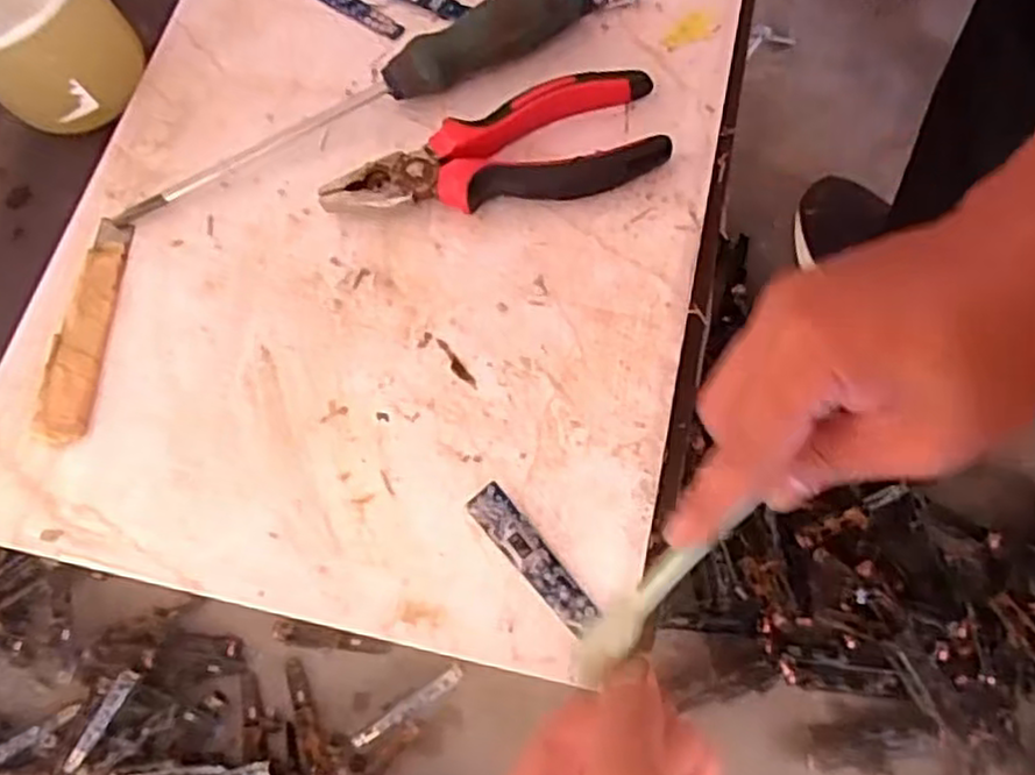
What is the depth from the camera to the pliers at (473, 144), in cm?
37.8
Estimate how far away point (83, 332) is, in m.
0.371
